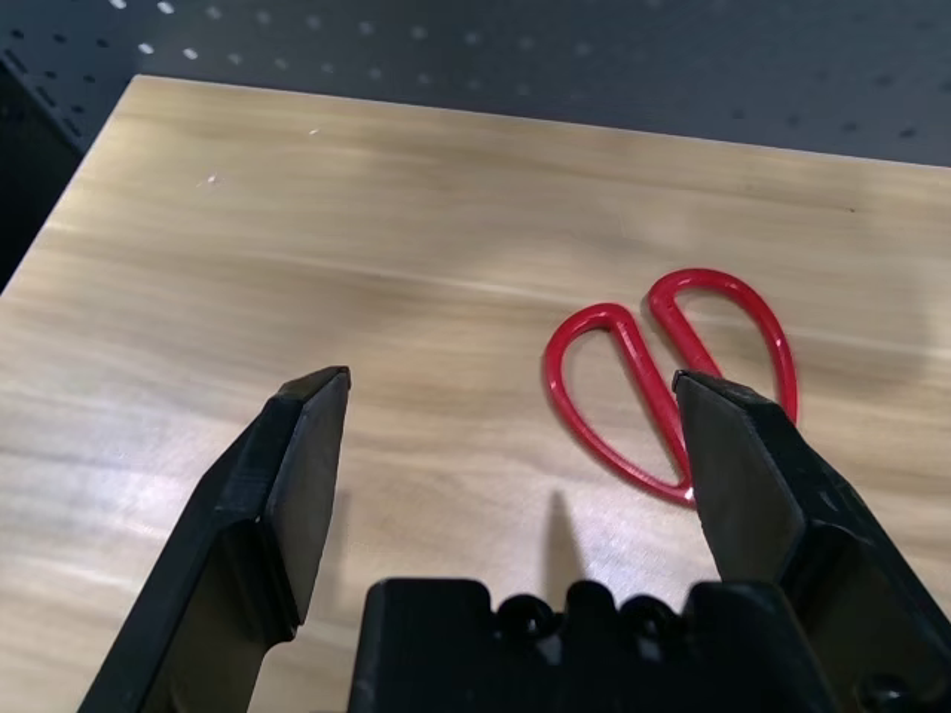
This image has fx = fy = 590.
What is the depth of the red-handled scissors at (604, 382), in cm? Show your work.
Real size ≈ 7.7 cm
Edge pixels: (569, 316), (667, 500)
Size in the image = sqrt((667 - 569)^2 + (500 - 316)^2) = 208 px
Depth = focal length * real size / size in the image = 590 * 7.7 / 208 = 21.8 cm
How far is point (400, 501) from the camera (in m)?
0.210
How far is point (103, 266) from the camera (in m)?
0.263
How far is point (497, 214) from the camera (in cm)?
26.6
